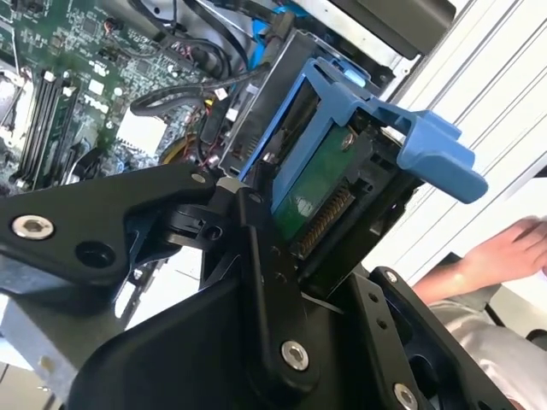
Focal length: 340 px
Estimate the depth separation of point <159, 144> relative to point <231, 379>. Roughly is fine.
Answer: 33 cm.
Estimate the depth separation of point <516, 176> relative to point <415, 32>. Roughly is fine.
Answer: 22 cm.
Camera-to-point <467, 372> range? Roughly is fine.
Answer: 9 cm.
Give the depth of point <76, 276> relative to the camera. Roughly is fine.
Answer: 6 cm.
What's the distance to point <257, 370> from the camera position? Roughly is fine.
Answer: 6 cm.
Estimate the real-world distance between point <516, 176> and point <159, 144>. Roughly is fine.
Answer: 44 cm.
